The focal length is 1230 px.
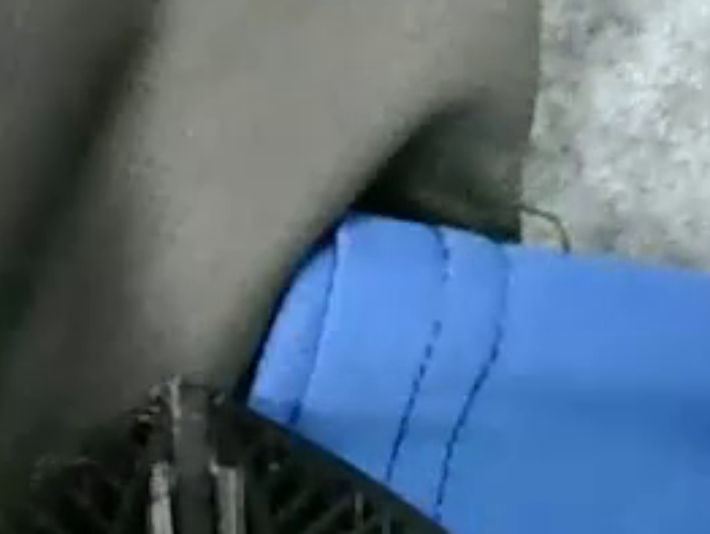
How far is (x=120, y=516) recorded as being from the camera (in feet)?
0.353

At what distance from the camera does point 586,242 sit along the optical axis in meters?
0.138

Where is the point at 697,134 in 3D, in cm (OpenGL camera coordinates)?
(3.7, 1.5, -13.7)

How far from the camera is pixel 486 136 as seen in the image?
12.1cm

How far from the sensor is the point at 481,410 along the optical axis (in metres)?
0.123

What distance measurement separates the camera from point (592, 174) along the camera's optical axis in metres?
0.137

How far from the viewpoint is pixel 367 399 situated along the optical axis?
0.399 ft

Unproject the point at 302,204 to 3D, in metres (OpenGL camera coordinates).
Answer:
(-0.005, 0.006, -0.118)

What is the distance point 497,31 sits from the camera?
0.116 m

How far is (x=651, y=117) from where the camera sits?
0.449 feet

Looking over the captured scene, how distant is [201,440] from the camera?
0.119 meters
